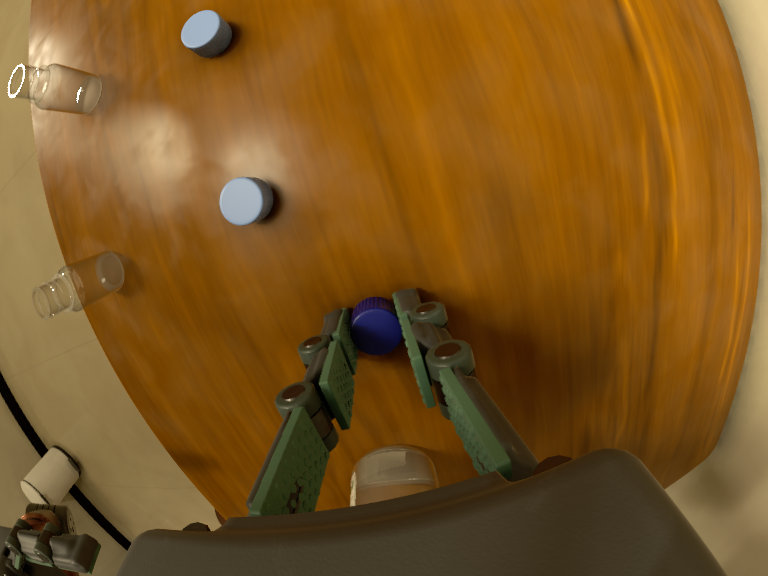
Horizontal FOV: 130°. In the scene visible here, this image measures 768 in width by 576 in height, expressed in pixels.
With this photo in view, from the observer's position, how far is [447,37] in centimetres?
14.6

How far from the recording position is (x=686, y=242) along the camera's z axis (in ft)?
0.610

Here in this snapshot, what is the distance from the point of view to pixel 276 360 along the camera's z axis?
198 mm

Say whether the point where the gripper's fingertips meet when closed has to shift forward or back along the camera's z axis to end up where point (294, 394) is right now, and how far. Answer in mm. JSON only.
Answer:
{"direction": "back", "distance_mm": 58}

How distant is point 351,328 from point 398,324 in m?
0.024

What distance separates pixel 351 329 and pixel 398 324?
2.4 cm

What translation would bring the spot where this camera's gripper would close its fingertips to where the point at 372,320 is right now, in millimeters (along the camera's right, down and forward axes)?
(-2, -7, 2)

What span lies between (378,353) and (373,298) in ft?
0.098

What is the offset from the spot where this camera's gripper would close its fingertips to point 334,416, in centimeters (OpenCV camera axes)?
(-1.6, 2.9, -3.8)

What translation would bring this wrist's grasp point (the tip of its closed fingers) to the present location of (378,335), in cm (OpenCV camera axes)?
(0.1, 0.1, 0.5)

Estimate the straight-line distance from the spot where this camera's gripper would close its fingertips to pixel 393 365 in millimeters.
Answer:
41

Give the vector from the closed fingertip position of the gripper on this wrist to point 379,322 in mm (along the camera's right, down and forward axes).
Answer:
(2, -6, 3)

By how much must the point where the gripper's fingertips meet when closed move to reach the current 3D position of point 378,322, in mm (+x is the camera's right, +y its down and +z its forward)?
(1, -6, 3)

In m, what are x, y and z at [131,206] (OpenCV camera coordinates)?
(-0.156, -0.050, 0.164)

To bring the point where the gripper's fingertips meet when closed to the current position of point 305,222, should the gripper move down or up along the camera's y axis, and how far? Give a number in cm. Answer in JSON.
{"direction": "up", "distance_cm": 5.9}

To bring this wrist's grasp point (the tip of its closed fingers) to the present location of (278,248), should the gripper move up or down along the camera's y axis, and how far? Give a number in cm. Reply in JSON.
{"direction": "up", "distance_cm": 4.5}

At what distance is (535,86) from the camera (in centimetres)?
15.4

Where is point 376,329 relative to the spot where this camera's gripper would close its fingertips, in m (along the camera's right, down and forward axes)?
(0.000, -0.003, 0.004)

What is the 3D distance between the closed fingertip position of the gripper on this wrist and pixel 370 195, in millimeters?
72

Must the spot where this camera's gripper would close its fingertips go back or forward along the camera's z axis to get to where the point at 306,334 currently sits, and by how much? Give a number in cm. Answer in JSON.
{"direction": "forward", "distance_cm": 2.4}
